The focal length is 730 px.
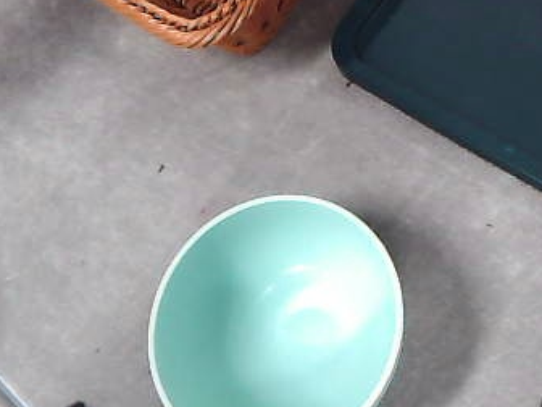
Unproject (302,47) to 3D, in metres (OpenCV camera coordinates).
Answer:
(0.019, -0.092, 0.438)

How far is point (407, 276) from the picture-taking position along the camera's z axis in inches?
14.18

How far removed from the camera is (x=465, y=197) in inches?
14.31

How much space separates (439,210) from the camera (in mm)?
366

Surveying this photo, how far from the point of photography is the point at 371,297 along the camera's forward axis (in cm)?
35.5

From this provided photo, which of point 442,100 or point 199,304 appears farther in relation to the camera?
point 442,100

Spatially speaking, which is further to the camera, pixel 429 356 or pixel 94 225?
pixel 94 225

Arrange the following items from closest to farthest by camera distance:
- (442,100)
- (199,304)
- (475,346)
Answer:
(475,346)
(199,304)
(442,100)

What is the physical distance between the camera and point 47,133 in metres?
0.488

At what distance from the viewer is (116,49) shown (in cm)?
49.4

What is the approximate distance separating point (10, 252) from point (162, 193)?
0.106 meters

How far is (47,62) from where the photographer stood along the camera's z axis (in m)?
0.513

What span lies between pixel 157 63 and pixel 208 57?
0.120 feet

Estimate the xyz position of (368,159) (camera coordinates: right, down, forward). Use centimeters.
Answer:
(5.3, -2.4, 39.3)

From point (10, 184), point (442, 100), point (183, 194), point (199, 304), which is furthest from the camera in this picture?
point (10, 184)

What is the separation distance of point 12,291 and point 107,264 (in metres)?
0.065

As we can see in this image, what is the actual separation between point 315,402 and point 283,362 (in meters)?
0.030

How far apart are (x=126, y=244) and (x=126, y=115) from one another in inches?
3.48

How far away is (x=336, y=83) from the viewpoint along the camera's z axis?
1.376 ft

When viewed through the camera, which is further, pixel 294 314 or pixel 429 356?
pixel 294 314

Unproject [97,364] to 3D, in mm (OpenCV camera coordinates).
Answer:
(-96, 89, 406)

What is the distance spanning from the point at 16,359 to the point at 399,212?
23.5 cm

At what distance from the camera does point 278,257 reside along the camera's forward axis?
370mm
